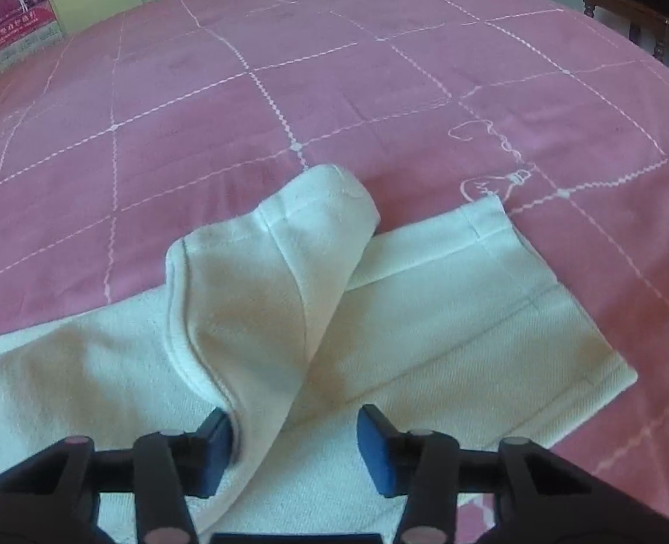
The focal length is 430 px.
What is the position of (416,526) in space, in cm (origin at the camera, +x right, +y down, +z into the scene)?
(1.3, 3.9, 5.9)

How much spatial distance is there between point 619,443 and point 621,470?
0.46 inches

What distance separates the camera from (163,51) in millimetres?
508

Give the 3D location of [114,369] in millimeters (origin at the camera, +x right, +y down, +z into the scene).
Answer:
(-104, 45, 184)

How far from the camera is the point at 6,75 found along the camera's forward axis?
0.816 metres

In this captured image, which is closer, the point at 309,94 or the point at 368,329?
the point at 368,329

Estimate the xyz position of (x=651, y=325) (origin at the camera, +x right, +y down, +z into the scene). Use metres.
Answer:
(0.160, 0.022, 0.175)

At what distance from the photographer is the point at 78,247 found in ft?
0.897

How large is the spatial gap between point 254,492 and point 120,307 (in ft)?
0.410

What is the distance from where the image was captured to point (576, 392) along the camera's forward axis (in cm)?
15.6

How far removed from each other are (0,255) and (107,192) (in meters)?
0.112

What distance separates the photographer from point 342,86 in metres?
0.364

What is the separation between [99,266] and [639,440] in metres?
0.315

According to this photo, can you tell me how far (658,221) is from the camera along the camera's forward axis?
22.3cm

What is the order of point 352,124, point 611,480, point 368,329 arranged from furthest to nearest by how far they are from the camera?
point 352,124 > point 368,329 > point 611,480

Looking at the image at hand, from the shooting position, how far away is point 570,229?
0.742 ft

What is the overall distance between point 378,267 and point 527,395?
0.089m

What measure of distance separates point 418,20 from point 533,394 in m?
0.460

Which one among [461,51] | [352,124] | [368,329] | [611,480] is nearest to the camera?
[611,480]

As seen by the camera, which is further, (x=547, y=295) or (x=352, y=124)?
(x=352, y=124)

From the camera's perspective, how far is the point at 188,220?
273mm

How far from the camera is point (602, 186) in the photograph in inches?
9.84

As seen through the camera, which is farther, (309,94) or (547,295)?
(309,94)
